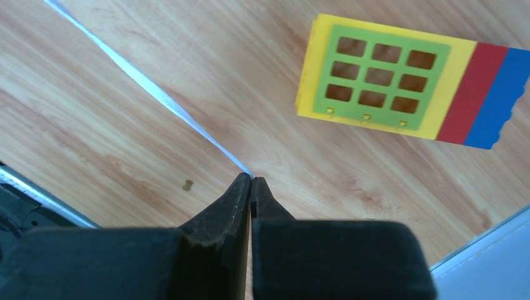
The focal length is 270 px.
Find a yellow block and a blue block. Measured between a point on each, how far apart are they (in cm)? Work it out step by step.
Yellow block: at (462, 46), depth ≈ 16.0 cm
Blue block: at (507, 90), depth ≈ 16.8 cm
Offset across the image ≈ 4.2 cm
Depth offset = 16.8 − 16.0 = 0.8 cm
Total distance = √(offset across the image² + depth offset²) = √(4.2² + 0.8²) = 4.3 cm
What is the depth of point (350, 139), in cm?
22.0
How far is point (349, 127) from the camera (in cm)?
21.6
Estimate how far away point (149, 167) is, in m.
0.242
